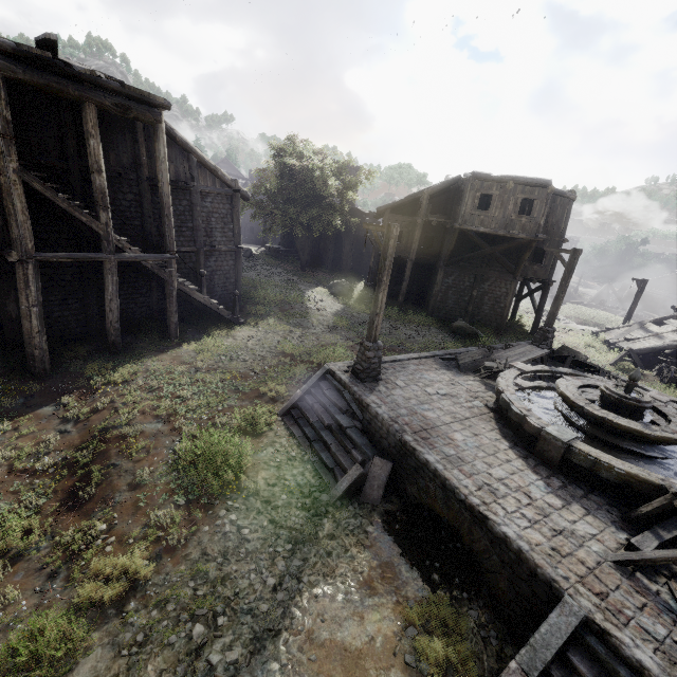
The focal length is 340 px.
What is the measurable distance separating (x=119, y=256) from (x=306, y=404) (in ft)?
29.2

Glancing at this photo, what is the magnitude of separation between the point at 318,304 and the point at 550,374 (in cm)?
1464

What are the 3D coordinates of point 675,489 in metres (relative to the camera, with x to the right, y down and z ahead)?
(6.09, 2.73, 6.12)

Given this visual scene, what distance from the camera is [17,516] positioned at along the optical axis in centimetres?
723

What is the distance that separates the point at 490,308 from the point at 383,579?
21.2m

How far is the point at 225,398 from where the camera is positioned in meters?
11.6

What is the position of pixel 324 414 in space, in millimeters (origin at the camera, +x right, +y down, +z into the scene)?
(-431, 2285, 10227)

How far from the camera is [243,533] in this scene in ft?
23.0

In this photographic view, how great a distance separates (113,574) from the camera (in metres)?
5.77

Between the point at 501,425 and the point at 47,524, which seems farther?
the point at 501,425

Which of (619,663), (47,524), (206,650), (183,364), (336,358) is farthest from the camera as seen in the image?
(336,358)

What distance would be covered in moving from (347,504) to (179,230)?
48.1ft

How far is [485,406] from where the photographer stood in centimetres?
1034

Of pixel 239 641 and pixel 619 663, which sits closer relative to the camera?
pixel 619 663

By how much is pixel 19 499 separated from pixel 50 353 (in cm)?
696

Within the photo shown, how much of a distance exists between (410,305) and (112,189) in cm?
2051

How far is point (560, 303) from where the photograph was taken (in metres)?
15.2

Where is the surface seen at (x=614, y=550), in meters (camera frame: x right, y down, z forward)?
(4.92, 3.78, 6.04)

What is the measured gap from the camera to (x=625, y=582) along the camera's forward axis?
18.0 feet

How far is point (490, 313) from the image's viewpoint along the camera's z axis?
24141mm

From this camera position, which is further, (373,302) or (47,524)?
(373,302)

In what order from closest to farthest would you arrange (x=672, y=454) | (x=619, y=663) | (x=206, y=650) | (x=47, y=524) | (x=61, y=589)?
(x=619, y=663) → (x=206, y=650) → (x=61, y=589) → (x=47, y=524) → (x=672, y=454)

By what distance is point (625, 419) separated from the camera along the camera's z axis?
27.5 ft
